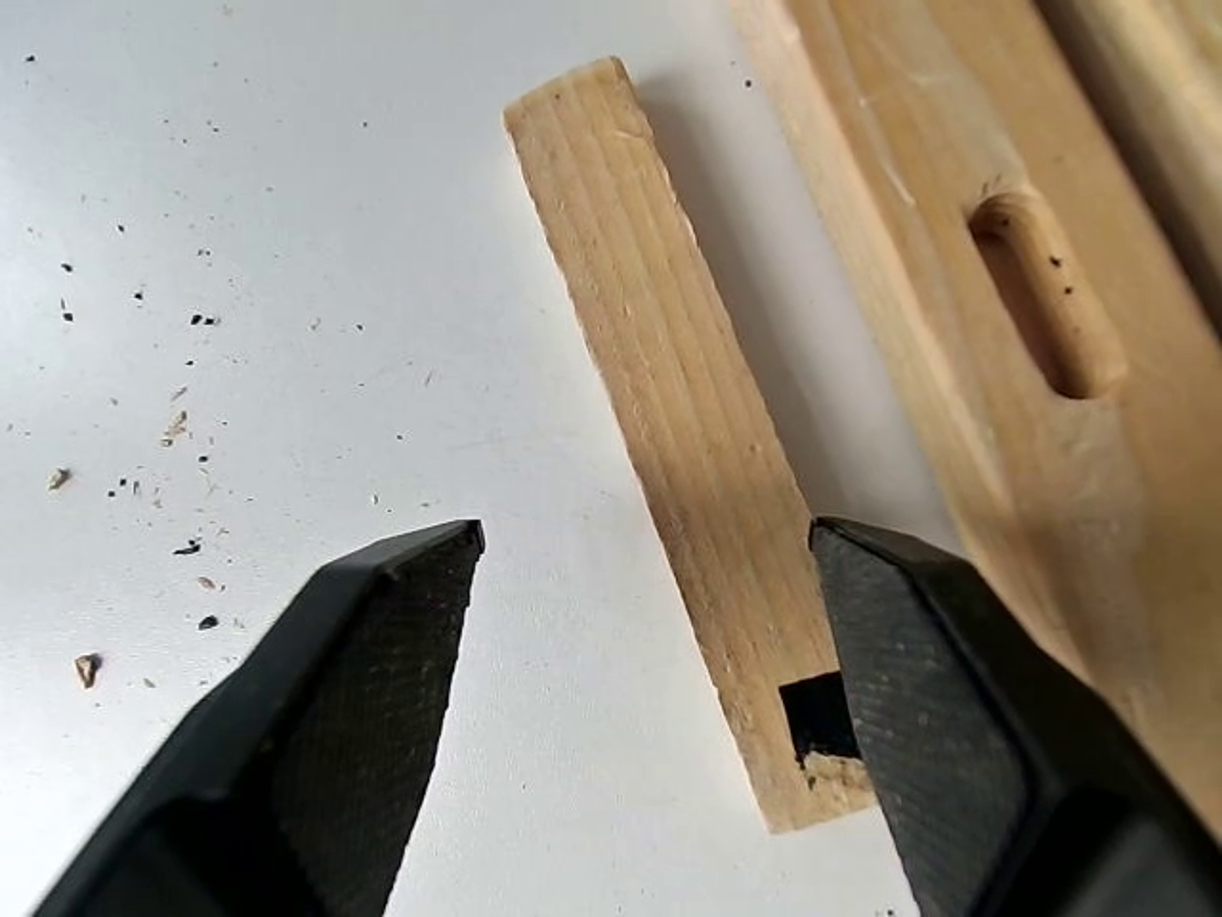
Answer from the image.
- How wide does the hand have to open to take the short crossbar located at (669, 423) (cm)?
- Roughly 2.8cm.
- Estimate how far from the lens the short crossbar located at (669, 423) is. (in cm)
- Roughly 11.6cm.
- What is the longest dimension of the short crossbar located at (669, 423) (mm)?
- Roughly 159mm.
